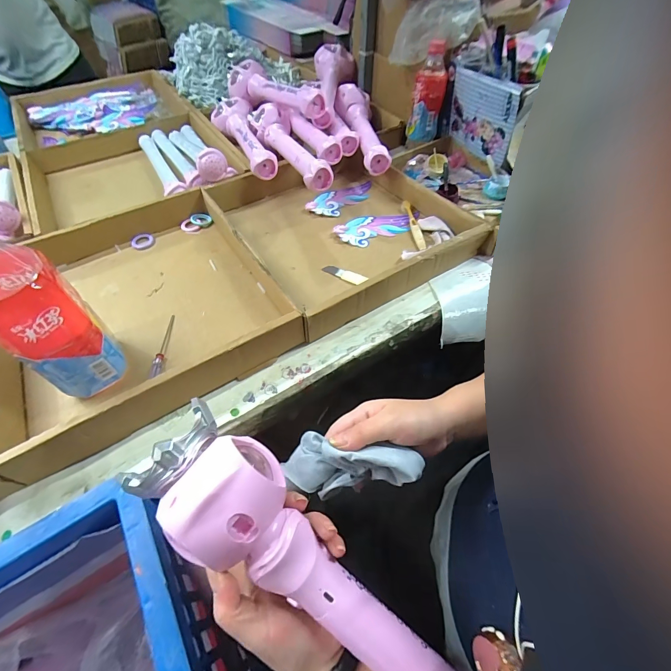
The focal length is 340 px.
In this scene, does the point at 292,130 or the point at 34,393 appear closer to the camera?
the point at 34,393

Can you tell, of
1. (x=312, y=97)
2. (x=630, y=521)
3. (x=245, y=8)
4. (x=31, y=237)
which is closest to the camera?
(x=630, y=521)

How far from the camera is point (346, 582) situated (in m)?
0.26

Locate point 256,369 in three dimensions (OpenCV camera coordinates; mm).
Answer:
(-104, 44, 441)

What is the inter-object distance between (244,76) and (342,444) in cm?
85.1

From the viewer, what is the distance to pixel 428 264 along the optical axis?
50.9cm

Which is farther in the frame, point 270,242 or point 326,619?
point 270,242

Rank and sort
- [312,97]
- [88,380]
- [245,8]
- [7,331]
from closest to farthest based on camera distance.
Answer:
1. [7,331]
2. [88,380]
3. [312,97]
4. [245,8]

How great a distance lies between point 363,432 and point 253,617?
0.493ft

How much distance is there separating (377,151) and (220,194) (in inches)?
11.92

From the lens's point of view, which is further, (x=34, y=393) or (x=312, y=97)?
(x=312, y=97)

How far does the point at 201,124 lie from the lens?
2.505 ft

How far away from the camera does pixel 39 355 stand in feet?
1.07

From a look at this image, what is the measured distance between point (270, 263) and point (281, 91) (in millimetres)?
423

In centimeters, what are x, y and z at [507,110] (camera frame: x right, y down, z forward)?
(31.1, -40.7, 61.3)

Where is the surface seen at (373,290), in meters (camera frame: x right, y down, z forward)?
(0.052, -0.063, 0.473)

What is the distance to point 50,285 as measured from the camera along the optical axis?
306mm

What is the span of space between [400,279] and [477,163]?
1.380ft

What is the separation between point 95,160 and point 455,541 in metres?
0.98

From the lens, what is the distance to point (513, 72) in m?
0.59

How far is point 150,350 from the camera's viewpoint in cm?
44.6

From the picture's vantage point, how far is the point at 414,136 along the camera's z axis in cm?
74.6

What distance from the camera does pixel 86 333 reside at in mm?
345
